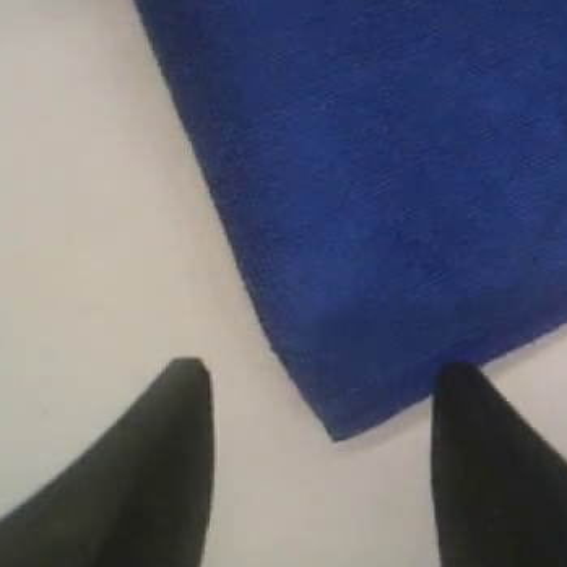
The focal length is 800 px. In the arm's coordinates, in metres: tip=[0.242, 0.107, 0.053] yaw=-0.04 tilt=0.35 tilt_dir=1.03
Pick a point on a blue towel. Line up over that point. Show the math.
Blue towel: pixel (489, 91)
Where the gripper would land: (279, 355)
Gap right in the image ≈ 0.046 m
Gap up in the image ≈ 0.055 m
Image right, in the arm's axes = (cos(yaw), sin(yaw)) = (cos(-0.04), sin(-0.04)) = (0.999, -0.040)
Image up, in the arm's axes = (-sin(yaw), cos(yaw)) = (0.040, 0.999)
Move = gap right · image right + gap up · image up = 0.046 · (0.999, -0.040) + 0.055 · (0.040, 0.999) = (0.048, 0.053) m
New position = tip + move = (0.242, 0.107) + (0.048, 0.053) = (0.290, 0.160) m
Distance to move = √(0.048² + 0.053²) = 0.072 m
Lined up before moving (within 0.02 m)? 0.072 ≥ 0.02, so no
